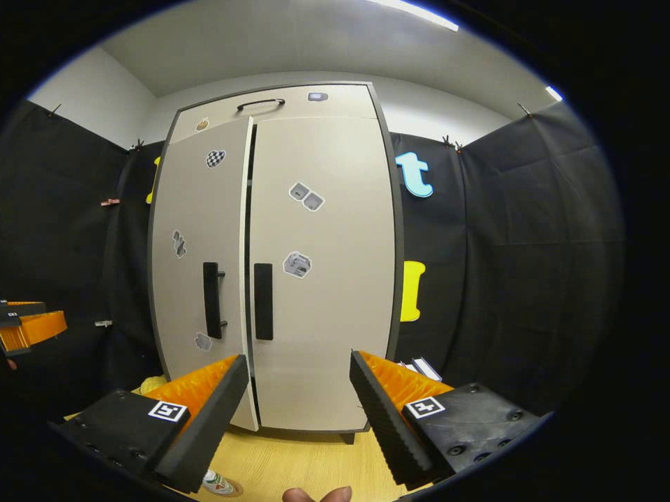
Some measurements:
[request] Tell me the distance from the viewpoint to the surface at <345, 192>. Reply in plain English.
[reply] Measured from the camera, the surface at <345, 192> is 15.5 inches away.
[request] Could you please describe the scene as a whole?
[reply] A wide-angle view shows a tall, light-coloured cabinet with dark edges, black handles and several stickers on its front. Dark curtains hang on either side of it, with colourful letter shapes attached to them. Black and orange gripper jaws extend into the view from below, and part of a person's shoe and fingertips are visible near the bottom.
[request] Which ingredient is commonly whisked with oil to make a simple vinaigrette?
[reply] Vinegar
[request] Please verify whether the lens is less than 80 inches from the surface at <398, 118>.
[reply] yes
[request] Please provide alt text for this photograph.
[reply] A tall, pale cabinet decorated with stickers stands against black curtains, viewed between the jaws of a gripper.
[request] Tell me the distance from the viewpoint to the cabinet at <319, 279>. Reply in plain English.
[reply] From where the picture was taken, the cabinet at <319, 279> is about 15.0 inches away.
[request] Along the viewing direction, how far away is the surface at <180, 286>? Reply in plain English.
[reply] The camera's distance to the surface at <180, 286> comes out to 14.1 inches.
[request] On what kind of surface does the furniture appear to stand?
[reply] A light, wood-look floor
